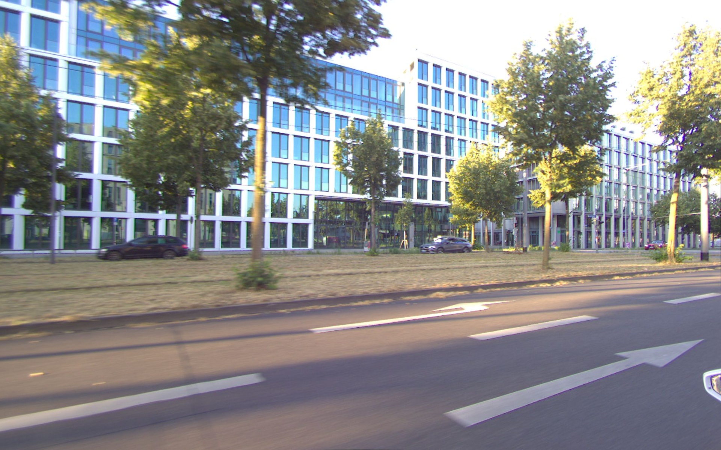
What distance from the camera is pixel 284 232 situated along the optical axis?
44.1 meters

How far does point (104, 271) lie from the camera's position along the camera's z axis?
12.0m

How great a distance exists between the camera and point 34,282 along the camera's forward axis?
9.48 m

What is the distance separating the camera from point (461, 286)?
9186 millimetres

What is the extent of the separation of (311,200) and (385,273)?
35566 mm

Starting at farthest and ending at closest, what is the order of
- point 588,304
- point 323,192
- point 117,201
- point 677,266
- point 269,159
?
point 323,192, point 269,159, point 117,201, point 677,266, point 588,304

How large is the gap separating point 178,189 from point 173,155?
9.73 metres

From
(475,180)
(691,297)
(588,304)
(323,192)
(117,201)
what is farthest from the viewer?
(323,192)

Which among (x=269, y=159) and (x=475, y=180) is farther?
(x=269, y=159)

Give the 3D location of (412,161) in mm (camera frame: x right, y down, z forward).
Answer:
(7219, -9328, 53846)

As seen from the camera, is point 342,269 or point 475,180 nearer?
point 342,269

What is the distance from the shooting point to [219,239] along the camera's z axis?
4036cm

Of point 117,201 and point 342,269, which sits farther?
point 117,201

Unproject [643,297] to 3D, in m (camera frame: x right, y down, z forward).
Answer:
(6.32, 1.51, 8.35)

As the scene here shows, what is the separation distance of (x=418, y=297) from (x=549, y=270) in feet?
20.5

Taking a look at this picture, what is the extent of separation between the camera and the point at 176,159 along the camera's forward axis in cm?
1653

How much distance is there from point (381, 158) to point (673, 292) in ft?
48.5

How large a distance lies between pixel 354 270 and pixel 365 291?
4851mm

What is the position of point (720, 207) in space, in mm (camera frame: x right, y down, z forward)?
(76788, -4261, 79594)

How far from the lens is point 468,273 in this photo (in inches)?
428

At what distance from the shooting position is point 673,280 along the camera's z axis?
11341 mm

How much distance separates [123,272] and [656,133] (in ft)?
78.0

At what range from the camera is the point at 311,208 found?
4552 centimetres
